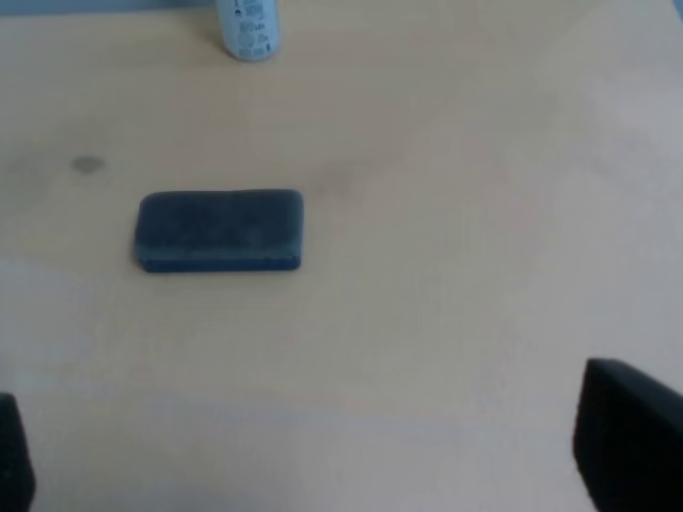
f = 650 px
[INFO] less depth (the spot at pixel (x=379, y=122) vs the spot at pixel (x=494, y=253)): spot at pixel (x=494, y=253)
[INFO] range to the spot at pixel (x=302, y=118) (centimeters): 52.1
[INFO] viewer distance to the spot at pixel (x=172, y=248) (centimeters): 43.2
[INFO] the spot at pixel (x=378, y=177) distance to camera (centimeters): 48.4
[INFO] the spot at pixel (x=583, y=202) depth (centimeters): 46.7
